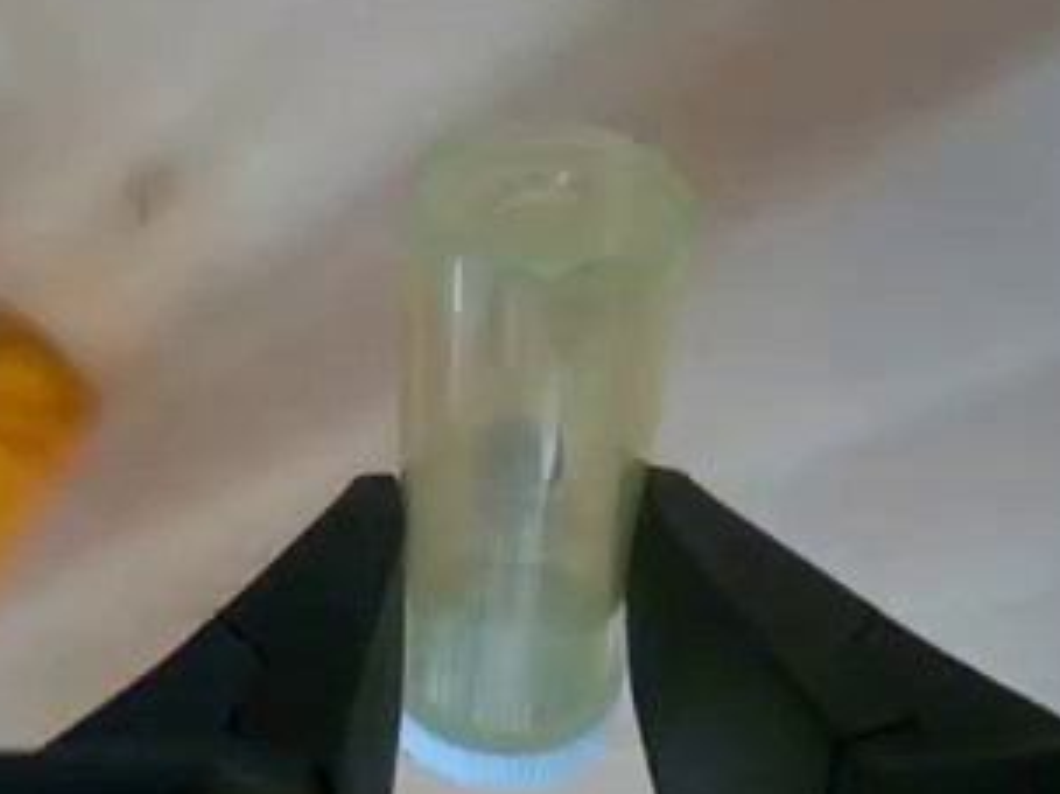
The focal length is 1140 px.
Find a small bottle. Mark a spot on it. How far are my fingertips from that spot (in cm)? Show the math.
Where the fingertips would meet: pixel (501, 523), depth ≈ 10.9 cm
Small bottle: pixel (557, 204), depth ≈ 10.6 cm
Forward = object depth − fingertip depth = 10.6 − 10.9 = -0.3 cm
Right of the fingertips ≈ 0.5 cm
Down from the fingertips ≈ -3.0 cm
Straight-line distance = √(forward² + right² + down²) = √((-0.3)² + 0.5² + (-3.0)²) = 3.1 cm
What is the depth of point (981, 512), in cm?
18.5
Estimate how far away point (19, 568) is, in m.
0.283
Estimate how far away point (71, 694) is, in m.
0.313
